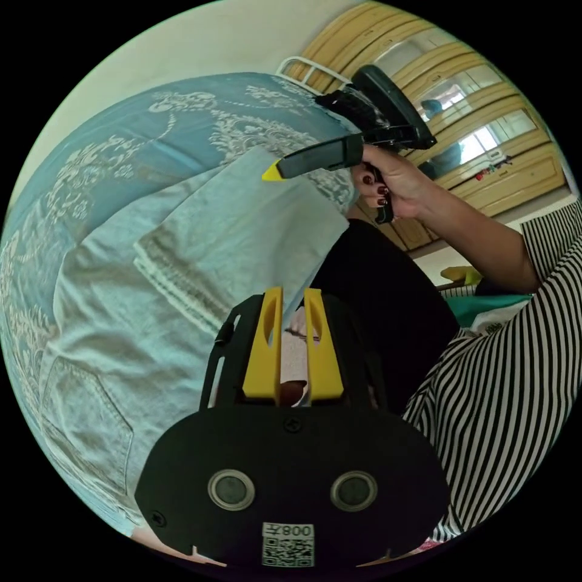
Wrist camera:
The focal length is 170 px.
Prompt: From point (x=323, y=388), how far is point (x=427, y=249)? Measure in millimeters. No need to be exact. Tell me briefly.
Response: 2118 millimetres or so.

Prompt: From point (x=265, y=442), how far is point (x=152, y=378)? Measure in millimeters. No need to be exact. Tell me briefly.
Response: 274 millimetres or so.

Prompt: From point (x=329, y=357), how far is point (x=359, y=228)? Measure in millimeters. No need to be exact. Tell me briefly.
Response: 421 millimetres or so.

Prompt: Work out how much farther point (x=359, y=228) lies from the camera than point (x=260, y=242) does. Measure in millimeters. No need to be exact. Tell me briefly.
Response: Roughly 97 millimetres farther from the camera.

Prompt: Less than 97 millimetres between the lens and point (x=152, y=378)? Write 1 for yes and 0 for no.
Response: 0

Prompt: How much more distant than point (x=329, y=357) is point (x=427, y=249)? Measure in millimeters. No need to be exact. Tell me briefly.
Response: Close to 1414 millimetres.

